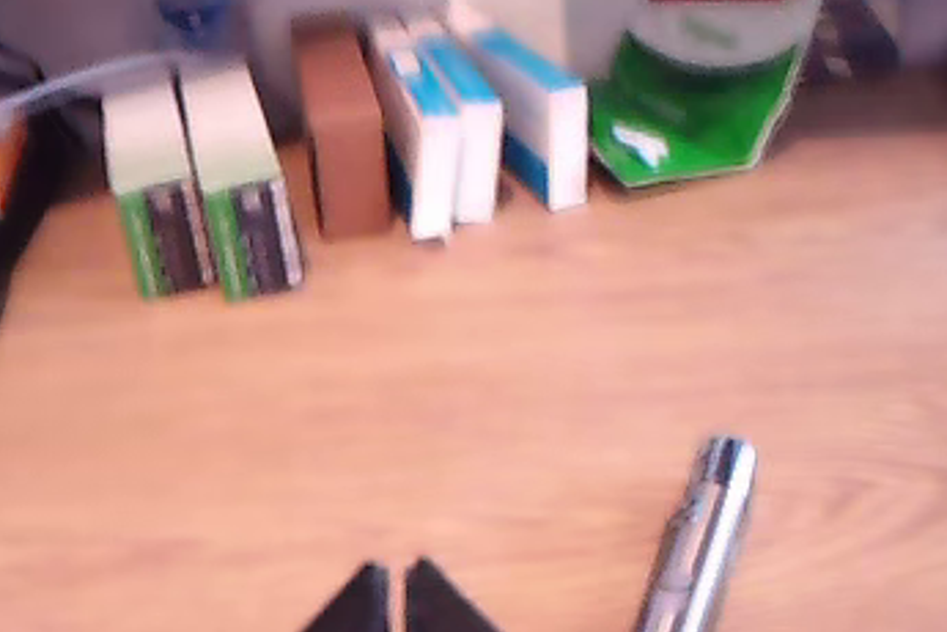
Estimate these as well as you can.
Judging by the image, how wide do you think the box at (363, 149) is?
31 millimeters.
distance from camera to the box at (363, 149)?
494 millimeters.
